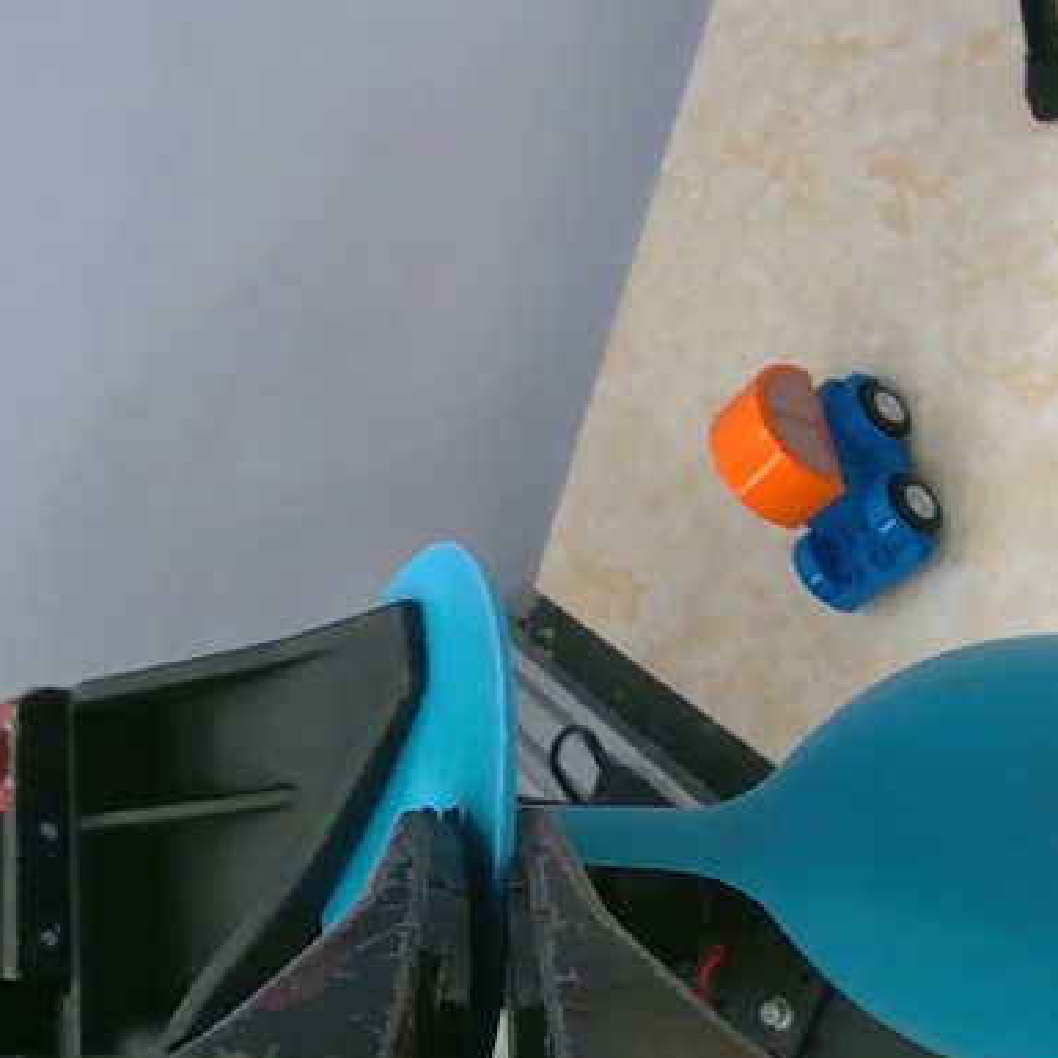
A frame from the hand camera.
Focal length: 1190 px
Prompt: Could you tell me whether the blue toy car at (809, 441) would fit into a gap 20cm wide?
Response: Yep

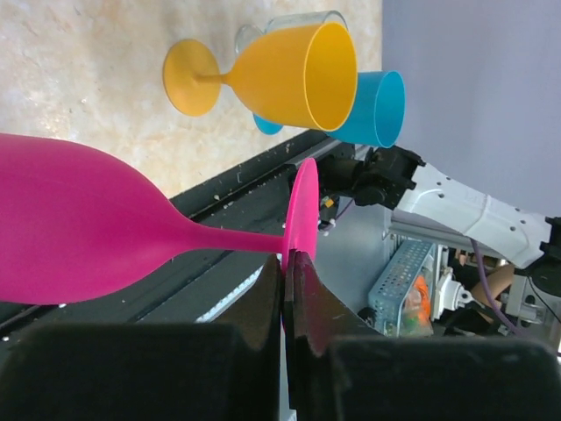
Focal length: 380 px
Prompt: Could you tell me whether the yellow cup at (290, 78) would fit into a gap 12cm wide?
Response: Yep

